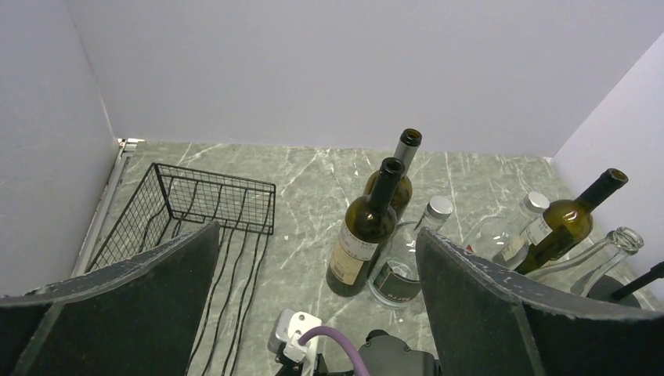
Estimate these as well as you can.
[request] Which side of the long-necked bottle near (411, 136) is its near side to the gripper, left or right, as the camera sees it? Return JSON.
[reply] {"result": "left"}
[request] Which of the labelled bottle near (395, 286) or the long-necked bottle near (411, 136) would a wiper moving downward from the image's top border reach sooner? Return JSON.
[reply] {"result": "the long-necked bottle"}
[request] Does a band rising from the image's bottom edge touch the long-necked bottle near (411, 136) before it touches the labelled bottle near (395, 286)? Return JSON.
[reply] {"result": "no"}
